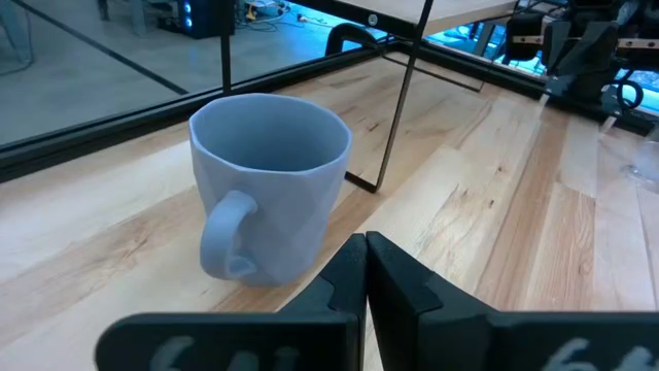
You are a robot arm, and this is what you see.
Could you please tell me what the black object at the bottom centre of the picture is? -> The robot's gripper
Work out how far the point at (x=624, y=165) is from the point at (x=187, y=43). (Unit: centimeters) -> Somewhere around 335.8 cm.
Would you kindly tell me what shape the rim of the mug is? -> Roughly octagonal, with rounded corners
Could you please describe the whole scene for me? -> A pale blue-grey mug stands on a light wooden tabletop, with black gripper fingers at the bottom of the view. Behind it are thin black metal supports holding up a wooden shelf, and some dark equipment at the upper right. A grey floor with a few items on it can be seen beyond the table's black edge.
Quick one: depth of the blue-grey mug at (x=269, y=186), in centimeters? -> 15.3 cm from the camera.
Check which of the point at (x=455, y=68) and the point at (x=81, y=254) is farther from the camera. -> The farther one is the point at (x=455, y=68).
